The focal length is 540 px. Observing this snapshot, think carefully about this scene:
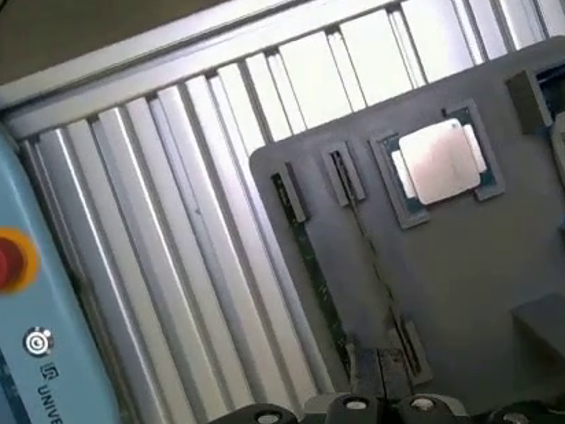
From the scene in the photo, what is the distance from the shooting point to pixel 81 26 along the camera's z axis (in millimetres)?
1268

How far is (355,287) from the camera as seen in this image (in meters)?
0.33

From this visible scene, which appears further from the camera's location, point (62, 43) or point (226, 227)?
point (62, 43)

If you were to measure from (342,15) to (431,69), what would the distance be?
0.209 ft

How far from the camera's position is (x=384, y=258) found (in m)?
0.32

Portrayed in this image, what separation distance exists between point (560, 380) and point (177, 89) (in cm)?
29.5

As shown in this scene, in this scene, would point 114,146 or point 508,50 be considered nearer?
point 508,50

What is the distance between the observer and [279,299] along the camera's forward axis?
0.34 m

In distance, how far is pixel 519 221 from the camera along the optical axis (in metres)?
0.31

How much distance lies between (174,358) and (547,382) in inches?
9.13

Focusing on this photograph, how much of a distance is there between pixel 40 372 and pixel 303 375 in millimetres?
152

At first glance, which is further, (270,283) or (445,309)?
(270,283)

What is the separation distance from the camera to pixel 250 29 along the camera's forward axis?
339mm

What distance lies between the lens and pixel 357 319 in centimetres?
32.7

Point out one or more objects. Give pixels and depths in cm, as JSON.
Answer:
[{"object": "grey holder", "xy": [482, 279], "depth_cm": 31.6}]

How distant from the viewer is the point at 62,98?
35.9 cm

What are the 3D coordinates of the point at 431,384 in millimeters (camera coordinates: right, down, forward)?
(90, 105, 322)

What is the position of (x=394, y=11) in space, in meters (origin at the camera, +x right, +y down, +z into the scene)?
(0.069, -0.124, 0.325)
